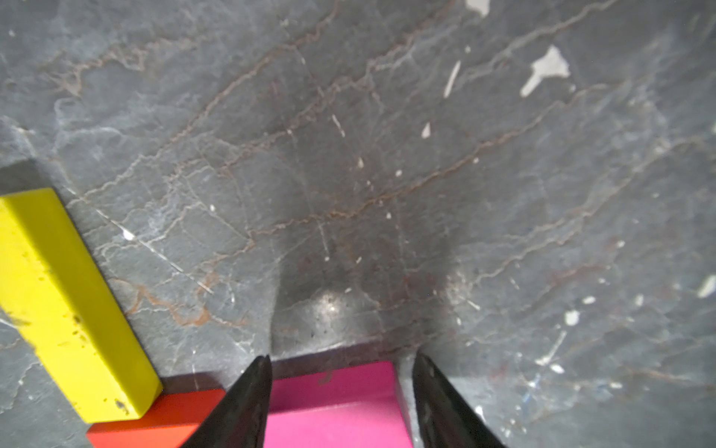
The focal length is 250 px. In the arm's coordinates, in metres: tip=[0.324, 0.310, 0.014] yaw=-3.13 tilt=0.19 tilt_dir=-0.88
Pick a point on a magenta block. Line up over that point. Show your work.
Magenta block: at (333, 403)
Going straight down, the gripper lands at: (348, 367)
Gap right in the picture: about -0.003 m
Gap up in the picture: about -0.004 m
Picture right, in the arm's axes = (cos(yaw), sin(yaw)) = (cos(-3.13), sin(-3.13)) = (-1.000, -0.012)
Picture up, in the arm's axes = (-sin(yaw), cos(yaw)) = (0.012, -1.000)
Move = gap right * picture right + gap up * picture up = -0.003 * (-1.000, -0.012) + (-0.004) * (0.012, -1.000) = (0.003, 0.004) m
New position = tip + move = (0.324, 0.310) + (0.003, 0.004) = (0.327, 0.314) m
Length of the move = sqrt(0.003^2 + 0.004^2) = 0.005 m
Lined up before moving (within 0.02 m)? 0.005 < 0.02, so yes
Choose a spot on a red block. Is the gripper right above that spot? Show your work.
Red block: at (154, 421)
Going straight down, the gripper lands at: (348, 367)
Gap right in the picture: about -0.078 m
Gap up in the picture: about -0.026 m
Picture right, in the arm's axes = (cos(yaw), sin(yaw)) = (cos(-3.13), sin(-3.13)) = (-1.000, -0.012)
Picture up, in the arm's axes = (-sin(yaw), cos(yaw)) = (0.012, -1.000)
Move = gap right * picture right + gap up * picture up = -0.078 * (-1.000, -0.012) + (-0.026) * (0.012, -1.000) = (0.078, 0.027) m
New position = tip + move = (0.324, 0.310) + (0.078, 0.027) = (0.402, 0.337) m
Length of the move = sqrt(0.078^2 + 0.027^2) = 0.083 m
Lined up (within 0.02 m)? 0.083 >= 0.02, so no
